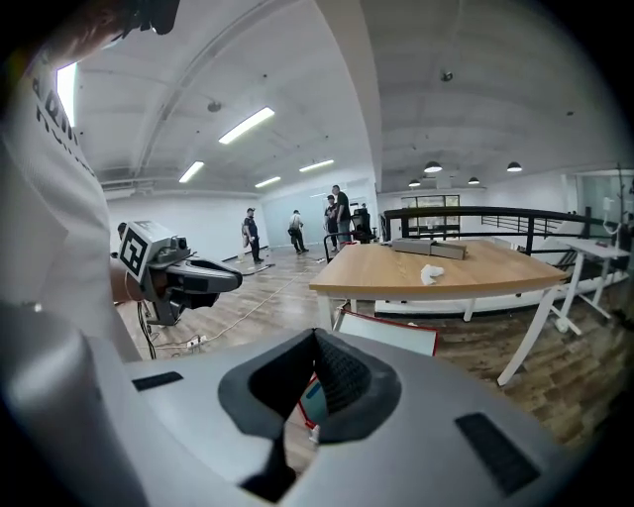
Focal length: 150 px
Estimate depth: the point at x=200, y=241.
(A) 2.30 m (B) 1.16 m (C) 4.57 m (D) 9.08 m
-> C
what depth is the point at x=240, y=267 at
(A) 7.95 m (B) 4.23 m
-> B
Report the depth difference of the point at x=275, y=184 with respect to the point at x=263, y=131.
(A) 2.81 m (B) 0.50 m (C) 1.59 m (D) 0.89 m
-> A
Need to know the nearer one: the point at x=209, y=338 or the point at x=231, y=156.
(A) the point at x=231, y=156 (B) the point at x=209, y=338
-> B
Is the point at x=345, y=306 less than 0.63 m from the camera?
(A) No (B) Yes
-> A
